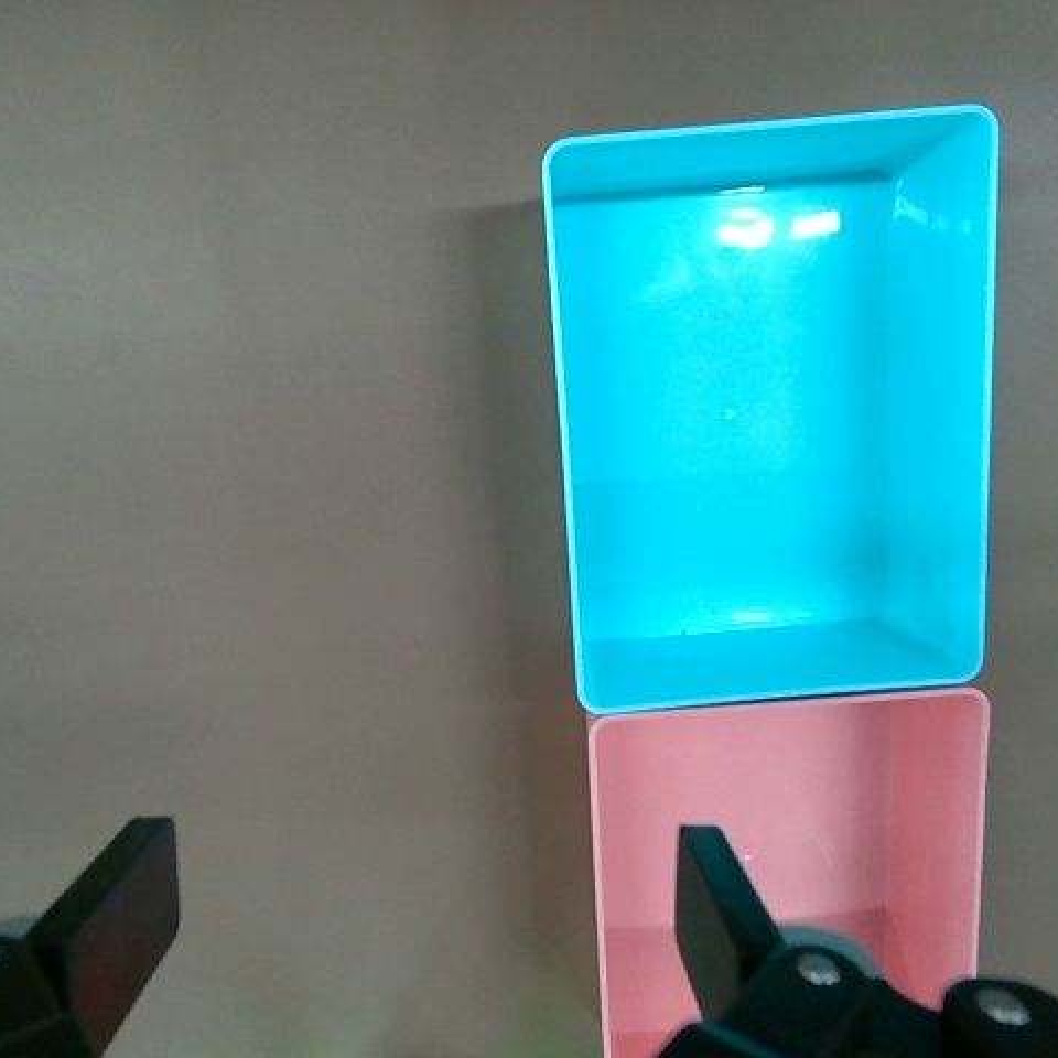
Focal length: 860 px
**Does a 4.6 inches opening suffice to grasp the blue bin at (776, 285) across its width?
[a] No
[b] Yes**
a

